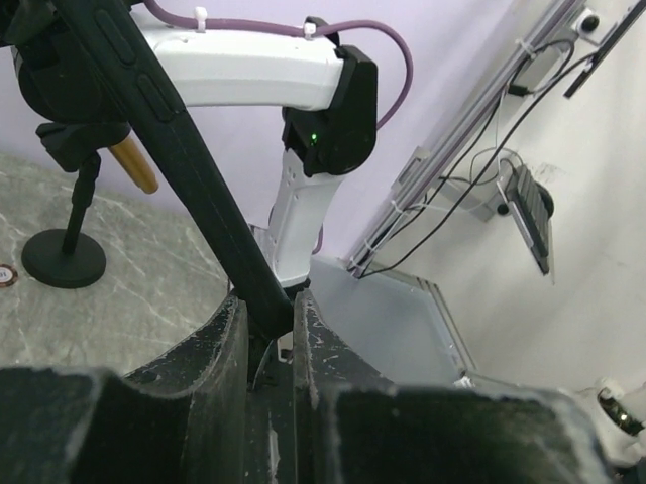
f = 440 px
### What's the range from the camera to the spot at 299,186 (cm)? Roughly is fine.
The camera is separated from the spot at 299,186 by 48 cm.

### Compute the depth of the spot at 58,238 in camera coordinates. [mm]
The spot at 58,238 sits 611 mm from the camera.

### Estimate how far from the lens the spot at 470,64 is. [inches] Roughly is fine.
The distance from the camera to the spot at 470,64 is 33 in.

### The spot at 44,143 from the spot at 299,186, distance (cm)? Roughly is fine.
As the crow flies, the spot at 44,143 to the spot at 299,186 is 29 cm.

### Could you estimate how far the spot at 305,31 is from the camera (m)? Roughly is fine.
In this image, the depth of the spot at 305,31 is roughly 0.38 m.

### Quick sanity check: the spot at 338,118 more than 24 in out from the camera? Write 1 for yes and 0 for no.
0

